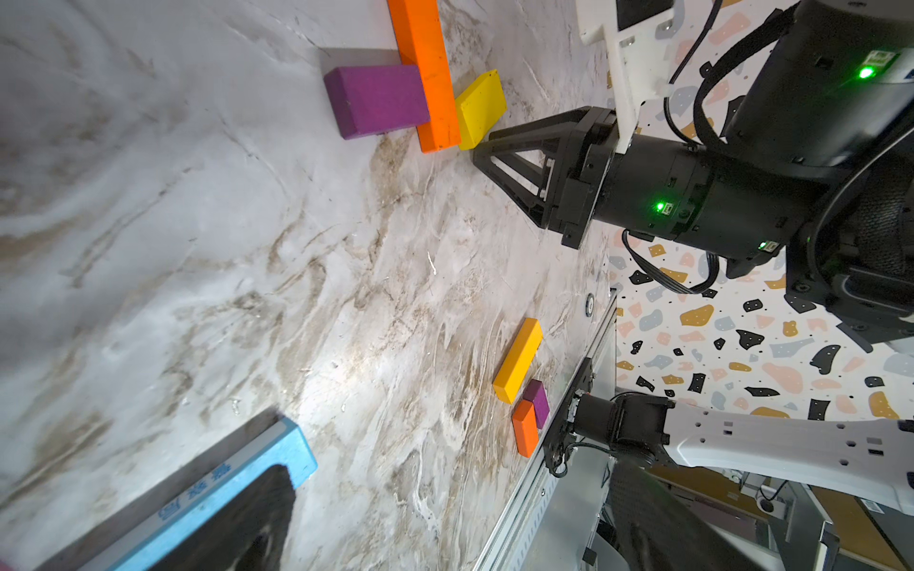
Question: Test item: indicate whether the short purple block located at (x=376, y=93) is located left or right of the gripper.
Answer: That's left.

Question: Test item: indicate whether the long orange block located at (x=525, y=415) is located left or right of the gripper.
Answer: That's right.

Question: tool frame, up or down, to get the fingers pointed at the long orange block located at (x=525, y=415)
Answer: Shift down.

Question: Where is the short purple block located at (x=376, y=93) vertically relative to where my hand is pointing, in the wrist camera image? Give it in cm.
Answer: Jog 10.1 centimetres up.

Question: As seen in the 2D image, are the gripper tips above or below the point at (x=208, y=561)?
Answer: In the 2D image, the gripper tips are above the point at (x=208, y=561).

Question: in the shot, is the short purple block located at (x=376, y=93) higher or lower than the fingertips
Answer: The short purple block located at (x=376, y=93) is higher in the shot.

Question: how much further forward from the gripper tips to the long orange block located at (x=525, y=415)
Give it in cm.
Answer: About 20.9 centimetres along the axis.

